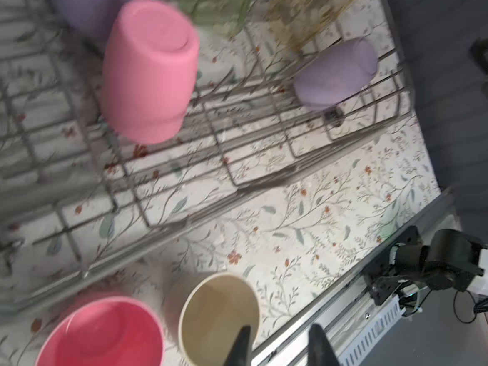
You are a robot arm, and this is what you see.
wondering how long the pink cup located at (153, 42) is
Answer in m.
Estimated 0.119 m.
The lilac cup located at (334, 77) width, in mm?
It measures about 68 mm.
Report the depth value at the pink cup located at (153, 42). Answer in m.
Close to 0.209 m.
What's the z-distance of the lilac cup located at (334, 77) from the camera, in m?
Around 0.376 m.
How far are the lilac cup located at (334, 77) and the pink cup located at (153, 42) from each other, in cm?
It comes to 23.9 cm.
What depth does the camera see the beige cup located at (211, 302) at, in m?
The camera is 0.317 m from the beige cup located at (211, 302).
